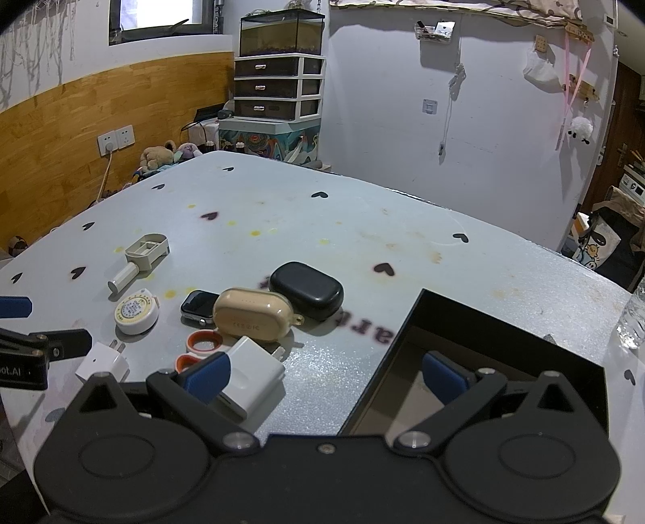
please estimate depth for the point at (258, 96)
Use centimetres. 102.9 cm
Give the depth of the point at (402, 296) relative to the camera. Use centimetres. 33.7 cm
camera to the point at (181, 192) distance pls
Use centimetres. 52.7 cm
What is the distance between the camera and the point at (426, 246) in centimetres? 42.1 cm
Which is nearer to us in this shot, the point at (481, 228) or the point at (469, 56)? the point at (481, 228)
